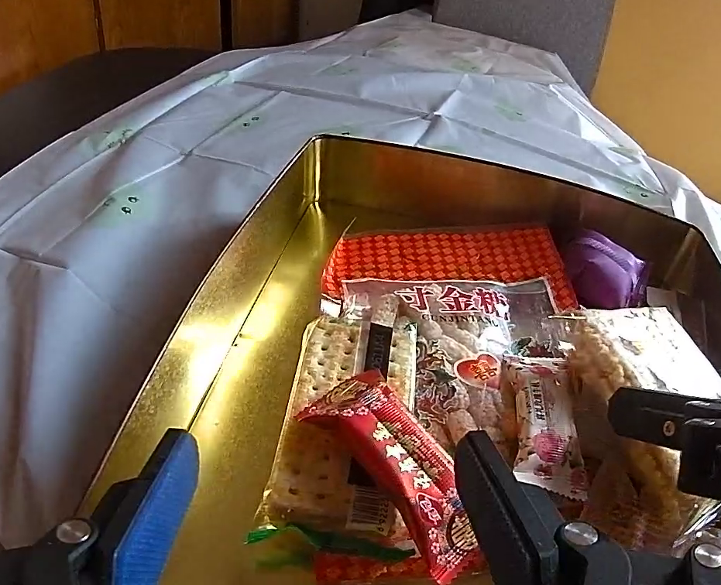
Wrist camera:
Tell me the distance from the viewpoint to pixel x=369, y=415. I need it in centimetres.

15.5

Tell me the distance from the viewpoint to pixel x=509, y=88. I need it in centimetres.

51.6

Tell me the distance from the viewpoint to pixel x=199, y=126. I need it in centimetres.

40.6

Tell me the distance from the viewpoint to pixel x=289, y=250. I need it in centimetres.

28.6

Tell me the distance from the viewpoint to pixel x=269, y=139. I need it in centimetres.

39.1

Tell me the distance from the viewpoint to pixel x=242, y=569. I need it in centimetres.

15.3

